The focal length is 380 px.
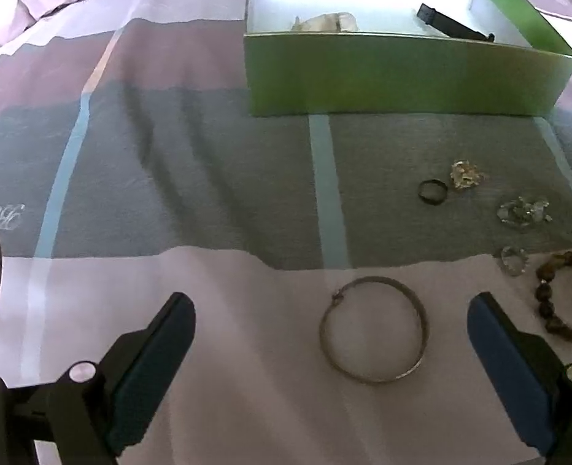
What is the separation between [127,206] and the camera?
0.757ft

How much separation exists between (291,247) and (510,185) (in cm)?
16.7

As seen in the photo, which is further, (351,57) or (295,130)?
(295,130)

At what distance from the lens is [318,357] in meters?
0.187

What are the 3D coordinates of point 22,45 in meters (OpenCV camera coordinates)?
(-0.336, -0.213, 0.339)

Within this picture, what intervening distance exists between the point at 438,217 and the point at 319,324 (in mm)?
103

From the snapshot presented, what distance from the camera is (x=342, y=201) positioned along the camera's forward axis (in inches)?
9.24

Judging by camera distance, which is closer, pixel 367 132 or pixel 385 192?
pixel 385 192

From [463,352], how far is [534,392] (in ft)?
0.421

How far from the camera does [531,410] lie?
66 mm

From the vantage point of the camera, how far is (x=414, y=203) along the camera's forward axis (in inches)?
9.21

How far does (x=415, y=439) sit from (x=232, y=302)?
0.120 m

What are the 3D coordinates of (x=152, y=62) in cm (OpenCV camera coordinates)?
(-12.7, -15.2, 30.7)

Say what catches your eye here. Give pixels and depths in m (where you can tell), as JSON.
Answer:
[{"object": "dark ring", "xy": [432, 191]}, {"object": "brown bead bracelet", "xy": [545, 295]}, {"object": "silver bangle", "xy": [377, 379]}, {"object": "gold brooch", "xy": [466, 175], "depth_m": 0.233}]

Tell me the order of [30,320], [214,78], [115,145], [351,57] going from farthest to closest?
[214,78] > [115,145] > [351,57] > [30,320]

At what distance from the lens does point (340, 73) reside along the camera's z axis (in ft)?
0.780

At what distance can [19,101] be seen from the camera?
0.944ft

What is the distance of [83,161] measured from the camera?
0.820 ft
